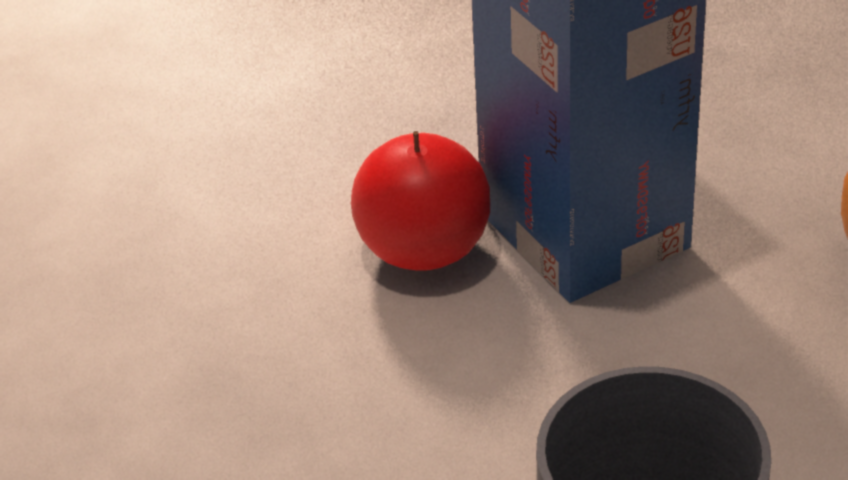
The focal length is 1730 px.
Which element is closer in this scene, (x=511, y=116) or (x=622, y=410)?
(x=622, y=410)

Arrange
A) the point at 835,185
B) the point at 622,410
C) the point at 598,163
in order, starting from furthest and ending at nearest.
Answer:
the point at 835,185
the point at 598,163
the point at 622,410

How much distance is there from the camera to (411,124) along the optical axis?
874 millimetres

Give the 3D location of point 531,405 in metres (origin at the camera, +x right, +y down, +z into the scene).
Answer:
(0.045, 0.069, 0.723)

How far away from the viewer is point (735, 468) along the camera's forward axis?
0.62 m

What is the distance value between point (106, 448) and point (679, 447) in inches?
9.44

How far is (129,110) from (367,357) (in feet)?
0.74

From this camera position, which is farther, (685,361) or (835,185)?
(835,185)

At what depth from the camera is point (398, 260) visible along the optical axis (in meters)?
0.77

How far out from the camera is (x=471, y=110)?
880mm

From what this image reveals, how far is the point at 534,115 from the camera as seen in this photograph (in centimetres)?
72.7

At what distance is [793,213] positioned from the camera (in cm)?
80.6

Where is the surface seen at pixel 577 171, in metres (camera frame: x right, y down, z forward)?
(0.064, -0.028, 0.721)

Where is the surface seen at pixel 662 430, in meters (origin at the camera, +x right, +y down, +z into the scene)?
(0.087, 0.070, 0.634)

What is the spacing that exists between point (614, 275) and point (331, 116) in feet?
0.62

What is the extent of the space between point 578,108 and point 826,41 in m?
0.26

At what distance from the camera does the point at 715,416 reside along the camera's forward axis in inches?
24.26

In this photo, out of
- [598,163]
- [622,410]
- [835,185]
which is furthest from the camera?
[835,185]

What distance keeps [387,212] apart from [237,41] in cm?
22.4

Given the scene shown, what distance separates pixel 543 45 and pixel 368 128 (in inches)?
7.63

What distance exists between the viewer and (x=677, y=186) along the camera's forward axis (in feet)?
2.50

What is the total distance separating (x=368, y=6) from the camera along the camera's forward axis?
957 mm
